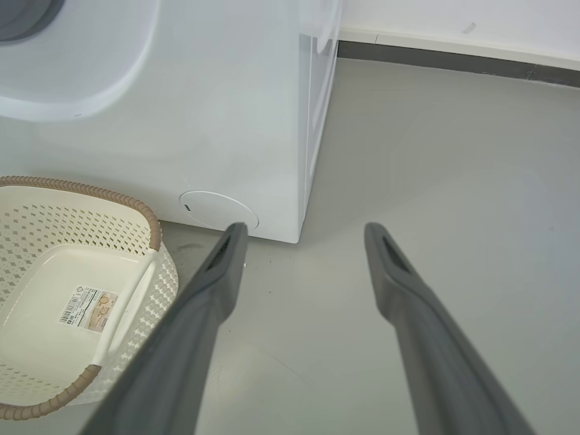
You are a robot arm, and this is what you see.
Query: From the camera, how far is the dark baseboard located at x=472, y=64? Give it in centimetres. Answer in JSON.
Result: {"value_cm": 72.0}
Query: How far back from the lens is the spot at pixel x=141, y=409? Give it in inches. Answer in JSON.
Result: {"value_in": 2.2}
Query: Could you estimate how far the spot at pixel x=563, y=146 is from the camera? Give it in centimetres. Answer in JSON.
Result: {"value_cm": 59.7}
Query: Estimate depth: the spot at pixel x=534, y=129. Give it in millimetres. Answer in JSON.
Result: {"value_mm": 626}
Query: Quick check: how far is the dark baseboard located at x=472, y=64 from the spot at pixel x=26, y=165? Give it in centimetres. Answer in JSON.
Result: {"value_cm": 94.5}
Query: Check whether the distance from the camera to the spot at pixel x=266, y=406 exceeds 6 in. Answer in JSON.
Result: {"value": true}
